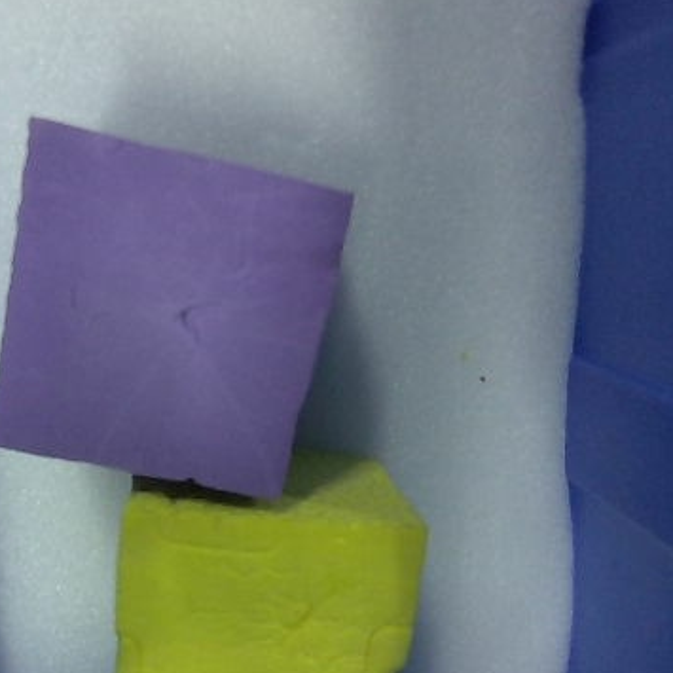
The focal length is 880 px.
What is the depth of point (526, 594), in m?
0.237
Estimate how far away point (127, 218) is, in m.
0.156
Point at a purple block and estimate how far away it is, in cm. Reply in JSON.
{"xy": [175, 328], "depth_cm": 16.0}
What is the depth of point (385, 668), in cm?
17.4
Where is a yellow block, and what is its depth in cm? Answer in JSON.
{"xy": [260, 651], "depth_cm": 17.4}
